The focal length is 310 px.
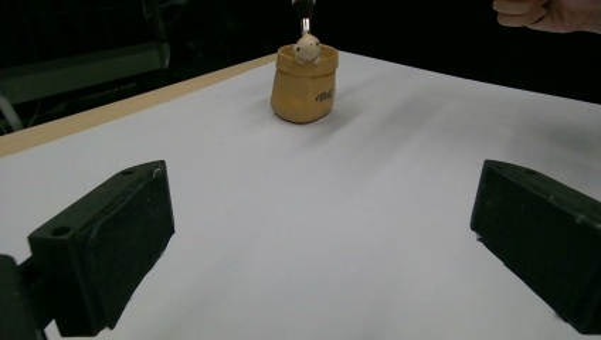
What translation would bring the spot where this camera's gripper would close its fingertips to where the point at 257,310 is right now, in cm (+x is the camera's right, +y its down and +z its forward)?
(-3.6, 7.8, 7.3)

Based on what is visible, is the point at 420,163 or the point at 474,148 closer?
the point at 420,163

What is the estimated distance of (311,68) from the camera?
13.57 inches

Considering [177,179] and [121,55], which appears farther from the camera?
[121,55]

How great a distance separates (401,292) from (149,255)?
17.1 cm

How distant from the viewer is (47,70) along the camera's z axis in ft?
4.26

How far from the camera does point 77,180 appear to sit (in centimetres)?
28.0

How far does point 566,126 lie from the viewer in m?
0.41

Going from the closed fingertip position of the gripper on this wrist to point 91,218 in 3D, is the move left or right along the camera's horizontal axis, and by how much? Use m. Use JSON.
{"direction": "left", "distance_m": 0.051}

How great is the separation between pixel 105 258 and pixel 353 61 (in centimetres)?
61.6

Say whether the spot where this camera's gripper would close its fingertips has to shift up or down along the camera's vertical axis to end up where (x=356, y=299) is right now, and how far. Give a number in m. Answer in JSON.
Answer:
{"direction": "down", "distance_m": 0.075}

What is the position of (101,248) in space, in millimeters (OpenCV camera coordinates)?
(-40, 16, 61)

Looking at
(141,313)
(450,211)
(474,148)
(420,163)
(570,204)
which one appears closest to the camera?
(570,204)

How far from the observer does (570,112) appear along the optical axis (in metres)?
0.45

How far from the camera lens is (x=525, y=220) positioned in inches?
3.07

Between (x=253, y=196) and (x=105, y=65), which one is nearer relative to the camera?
(x=253, y=196)

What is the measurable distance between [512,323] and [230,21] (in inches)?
46.64

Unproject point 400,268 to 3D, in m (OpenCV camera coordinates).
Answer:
(0.070, 0.069, 0.215)

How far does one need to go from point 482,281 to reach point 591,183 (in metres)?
0.20

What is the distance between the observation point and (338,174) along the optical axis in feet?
0.99

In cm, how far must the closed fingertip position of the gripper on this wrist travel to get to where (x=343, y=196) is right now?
16.7

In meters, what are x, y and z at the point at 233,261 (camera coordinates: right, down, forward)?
(-0.047, 0.064, 0.215)

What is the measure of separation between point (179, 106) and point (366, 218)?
29.6cm

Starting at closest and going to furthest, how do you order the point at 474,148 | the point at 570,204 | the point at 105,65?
the point at 570,204 → the point at 474,148 → the point at 105,65

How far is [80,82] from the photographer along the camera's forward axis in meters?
1.40

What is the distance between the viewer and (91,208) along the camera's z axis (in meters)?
0.07

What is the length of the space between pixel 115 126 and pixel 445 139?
1.291ft
